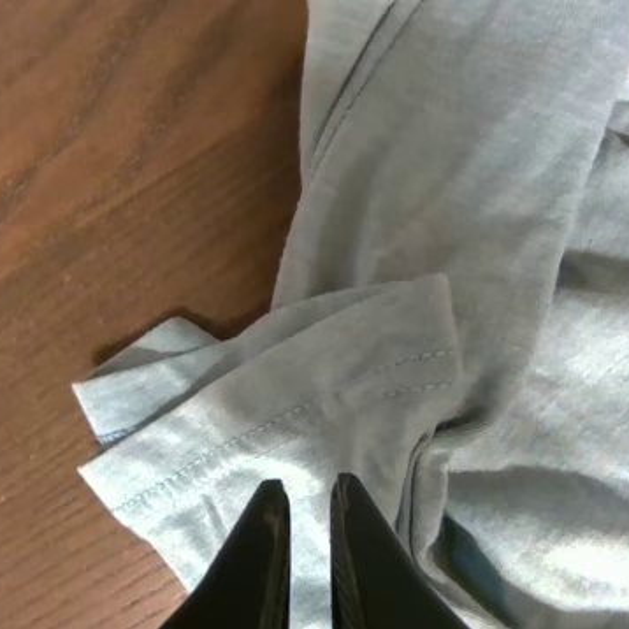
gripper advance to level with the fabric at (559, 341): 4.9 cm
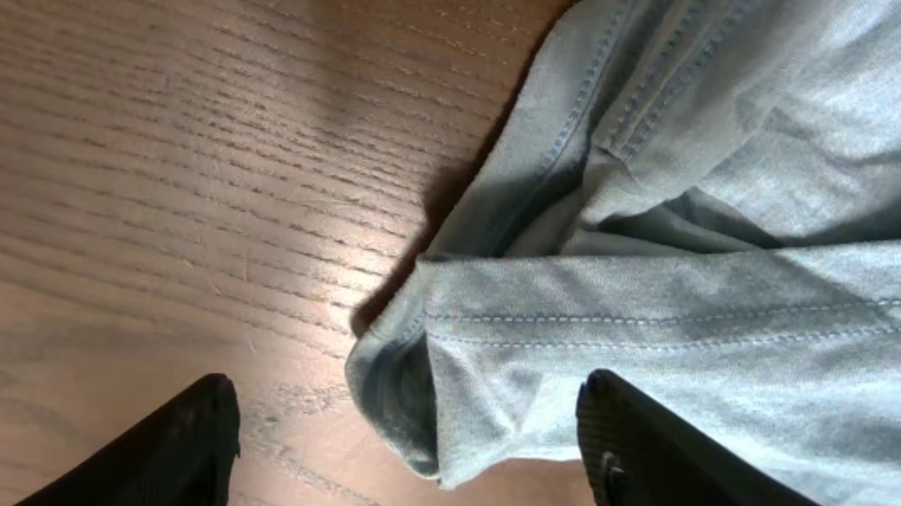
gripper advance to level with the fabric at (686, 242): 5.1 cm
